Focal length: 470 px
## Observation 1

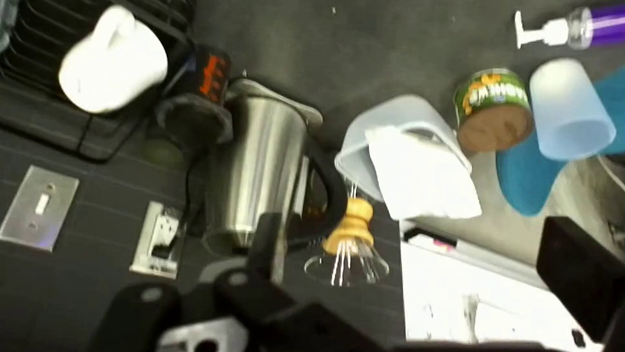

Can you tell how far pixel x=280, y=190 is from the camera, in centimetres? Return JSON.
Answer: {"value_cm": 71.0}
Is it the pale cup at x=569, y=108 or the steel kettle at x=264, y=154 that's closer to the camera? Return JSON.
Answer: {"value": "pale cup"}
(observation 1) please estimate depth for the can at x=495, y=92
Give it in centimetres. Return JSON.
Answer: {"value_cm": 65.6}
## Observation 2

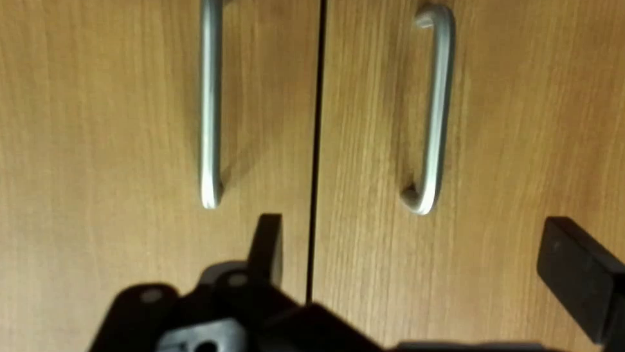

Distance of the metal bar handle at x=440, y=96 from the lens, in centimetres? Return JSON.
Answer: {"value_cm": 21.6}
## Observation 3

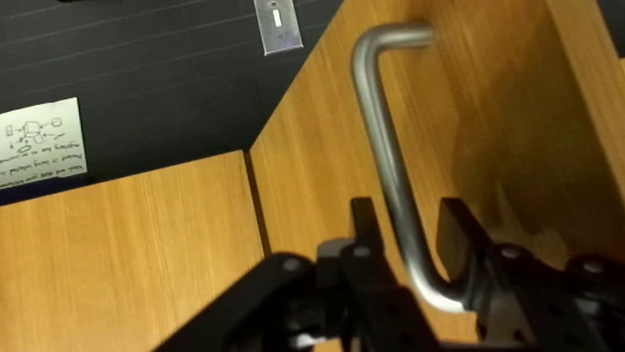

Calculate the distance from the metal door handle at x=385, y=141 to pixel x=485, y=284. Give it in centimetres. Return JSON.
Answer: {"value_cm": 5.4}
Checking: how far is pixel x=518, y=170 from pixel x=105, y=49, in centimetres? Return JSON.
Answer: {"value_cm": 79.2}
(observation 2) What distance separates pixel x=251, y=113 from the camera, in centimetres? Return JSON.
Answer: {"value_cm": 24.1}
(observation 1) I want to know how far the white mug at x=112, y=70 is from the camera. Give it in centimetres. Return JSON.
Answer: {"value_cm": 58.9}
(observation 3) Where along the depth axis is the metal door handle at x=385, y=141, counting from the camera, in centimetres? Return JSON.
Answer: {"value_cm": 15.5}
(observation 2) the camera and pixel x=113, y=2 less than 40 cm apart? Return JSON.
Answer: {"value": true}
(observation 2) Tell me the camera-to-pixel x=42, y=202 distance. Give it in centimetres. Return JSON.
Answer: {"value_cm": 23.6}
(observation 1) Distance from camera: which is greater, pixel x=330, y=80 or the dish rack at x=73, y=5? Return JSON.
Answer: {"value": "pixel x=330, y=80"}
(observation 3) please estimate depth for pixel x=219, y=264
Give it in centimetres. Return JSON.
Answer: {"value_cm": 40.1}
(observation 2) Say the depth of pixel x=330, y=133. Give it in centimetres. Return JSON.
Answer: {"value_cm": 24.7}
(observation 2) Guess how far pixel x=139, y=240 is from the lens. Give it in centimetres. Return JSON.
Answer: {"value_cm": 24.5}
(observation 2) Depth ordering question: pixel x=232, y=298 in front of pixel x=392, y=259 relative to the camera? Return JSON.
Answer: {"value": true}
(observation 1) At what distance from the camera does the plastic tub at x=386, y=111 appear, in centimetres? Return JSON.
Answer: {"value_cm": 73.2}
